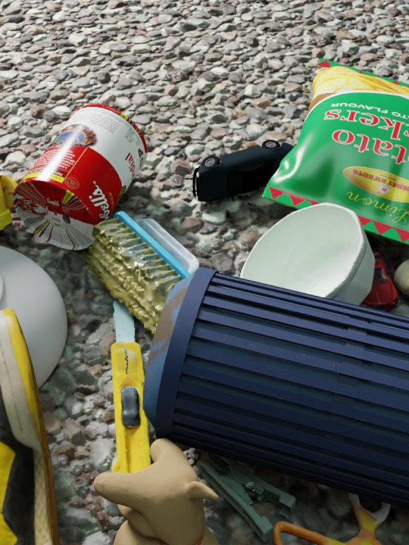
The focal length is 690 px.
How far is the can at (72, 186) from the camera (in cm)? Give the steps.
Opposite edges: (124, 114), (39, 237)
Actual size parallel to the image plane ≈ 14.3 cm
Apparent size = √((124 − 39)² + (237 − 114)²) = 150 px
Depth = focal length × actual size / apparent size = 690 × 14.3 / 150 = 65.8 cm
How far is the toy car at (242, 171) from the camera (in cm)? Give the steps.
Opposite edges: (193, 174), (292, 148)
Actual size parallel to the image plane ≈ 10.3 cm
Apparent size = √((292 − 193)² + (174 − 148)²) = 102 px
Depth = focal length × actual size / apparent size = 690 × 10.3 / 102 = 69.7 cm
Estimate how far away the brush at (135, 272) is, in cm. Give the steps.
Opposite edges: (95, 226), (170, 292)
Actual size parallel to the image plane ≈ 8.7 cm
Apparent size = √((170 − 95)² + (292 − 226)²) = 100 px
Depth = focal length × actual size / apparent size = 690 × 8.7 / 100 = 60.0 cm
